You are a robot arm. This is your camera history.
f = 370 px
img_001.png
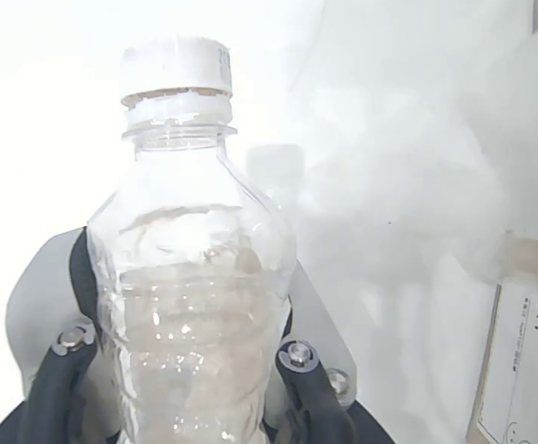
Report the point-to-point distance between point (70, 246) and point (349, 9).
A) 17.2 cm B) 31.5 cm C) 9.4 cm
A)
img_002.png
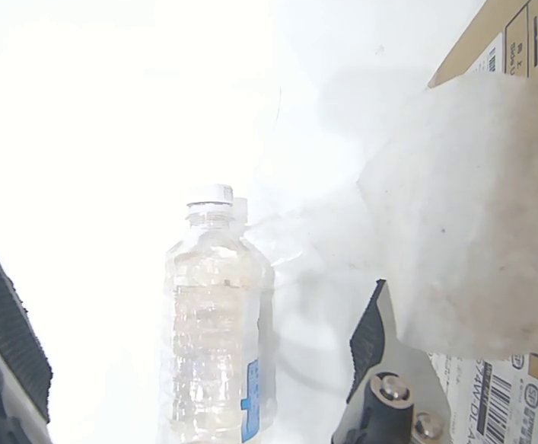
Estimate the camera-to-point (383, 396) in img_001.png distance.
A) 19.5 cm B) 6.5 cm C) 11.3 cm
A)
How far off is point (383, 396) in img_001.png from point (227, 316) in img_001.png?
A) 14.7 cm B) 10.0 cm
A)
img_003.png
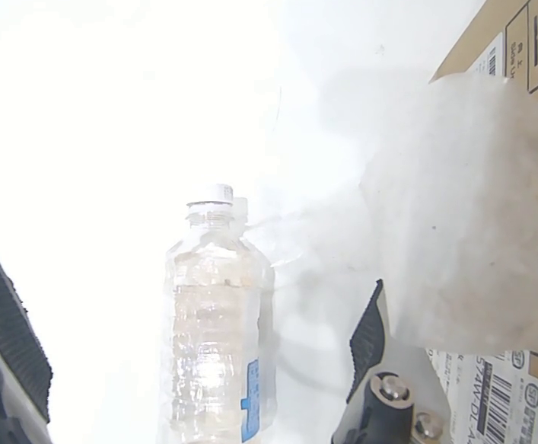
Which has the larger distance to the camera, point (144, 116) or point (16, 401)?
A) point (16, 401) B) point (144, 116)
B)
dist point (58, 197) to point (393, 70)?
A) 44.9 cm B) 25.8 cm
B)
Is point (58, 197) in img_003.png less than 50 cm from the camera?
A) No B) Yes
B)
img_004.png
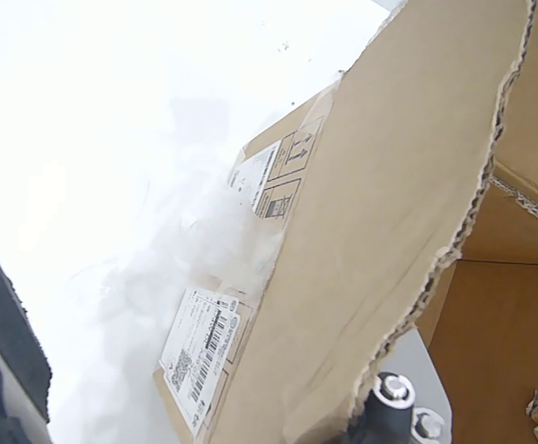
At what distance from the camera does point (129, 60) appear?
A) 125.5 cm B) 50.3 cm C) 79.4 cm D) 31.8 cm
D)
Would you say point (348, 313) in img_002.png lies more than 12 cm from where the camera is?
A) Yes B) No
A)
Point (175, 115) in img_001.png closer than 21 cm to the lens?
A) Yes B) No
A)
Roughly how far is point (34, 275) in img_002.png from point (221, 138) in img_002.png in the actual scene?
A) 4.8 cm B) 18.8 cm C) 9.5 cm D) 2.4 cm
B)
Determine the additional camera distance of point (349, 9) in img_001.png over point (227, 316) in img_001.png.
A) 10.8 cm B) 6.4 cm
A)
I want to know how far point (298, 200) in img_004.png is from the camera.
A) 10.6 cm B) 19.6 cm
B)
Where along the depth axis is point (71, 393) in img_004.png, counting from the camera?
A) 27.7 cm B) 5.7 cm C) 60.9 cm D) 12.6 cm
A)
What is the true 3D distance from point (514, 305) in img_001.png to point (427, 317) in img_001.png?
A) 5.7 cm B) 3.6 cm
B)
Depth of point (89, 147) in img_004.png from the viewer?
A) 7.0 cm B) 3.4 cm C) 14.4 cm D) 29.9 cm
D)
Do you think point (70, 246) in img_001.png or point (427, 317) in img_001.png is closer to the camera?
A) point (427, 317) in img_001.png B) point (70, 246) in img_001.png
B)
